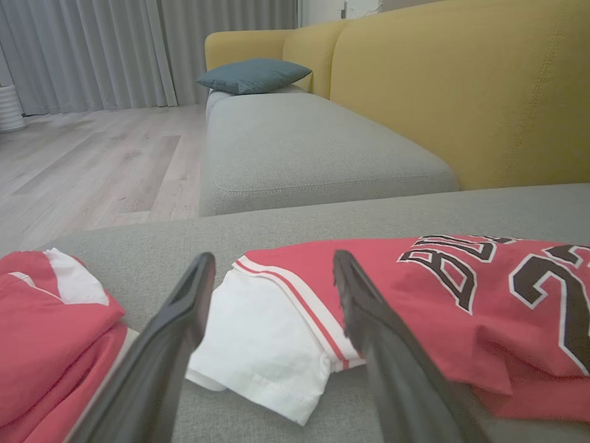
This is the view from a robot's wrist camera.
Prompt: Is the gap between the camera and point [49, 83] smaller than 100 centimetres? Yes or no?
Response: no

Prompt: Would point [185, 415] be farther from the viewpoint than point [366, 177]? Yes or no?
Response: no

Prompt: Checking: how far is point [546, 78] from point [49, 83]? A rough figure will do. Don't use digits.
Response: four hundred nine centimetres

Prompt: Nearer to camera: point [546, 78], or point [98, 137]?
Response: point [546, 78]

Prompt: Of point [498, 375] and point [105, 218], which has the smaller depth?
Response: point [498, 375]

Prompt: Estimate the true distance between point [498, 375] and point [105, 218]. A rough figure will do. Don't use digits.
Response: one hundred thirty centimetres

Prompt: How far is it from point [185, 415] over to point [98, 137]? A rough figure will do. Don't use digits.
Response: two hundred sixty-two centimetres

